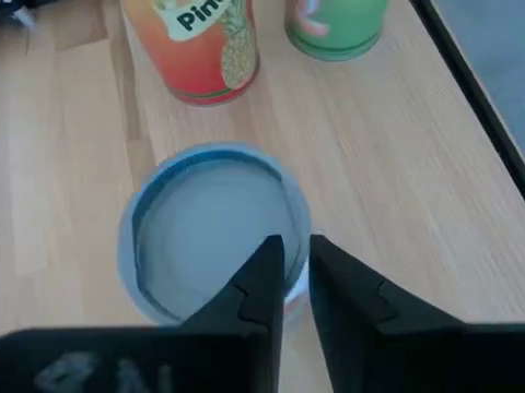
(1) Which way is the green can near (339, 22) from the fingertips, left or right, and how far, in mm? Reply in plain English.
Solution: Roughly 35 millimetres to the right for the green can near (339, 22).
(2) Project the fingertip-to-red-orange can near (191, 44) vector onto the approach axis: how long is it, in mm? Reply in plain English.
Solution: 106 millimetres.
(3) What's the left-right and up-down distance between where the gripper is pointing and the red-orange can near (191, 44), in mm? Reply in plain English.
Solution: 48 millimetres to the left and 65 millimetres up should do it.
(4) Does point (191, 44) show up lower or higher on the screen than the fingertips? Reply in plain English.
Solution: In the shot, point (191, 44) appears higher than the fingertips.
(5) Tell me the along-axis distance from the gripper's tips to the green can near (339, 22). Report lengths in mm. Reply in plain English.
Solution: Around 139 millimetres to go.
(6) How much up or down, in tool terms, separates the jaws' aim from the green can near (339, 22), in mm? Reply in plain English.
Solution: Nudge it 78 millimetres up.
